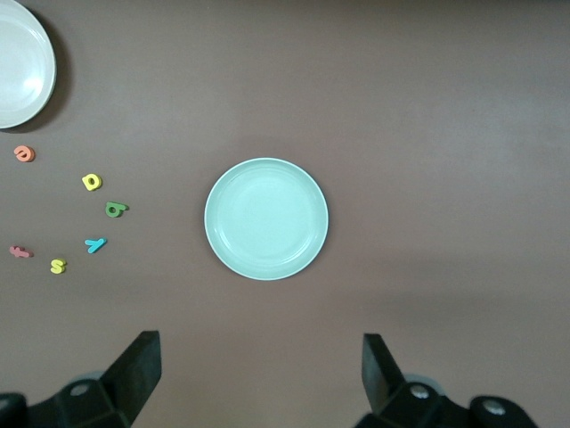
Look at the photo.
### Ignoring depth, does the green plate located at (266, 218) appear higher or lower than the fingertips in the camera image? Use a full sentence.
In the camera image, the green plate located at (266, 218) appears higher than the fingertips.

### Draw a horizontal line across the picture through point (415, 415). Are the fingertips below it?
No.

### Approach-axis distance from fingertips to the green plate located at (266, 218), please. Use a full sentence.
Looking down the gripper's axis, the fingertips are behind the green plate by 41.5 cm.

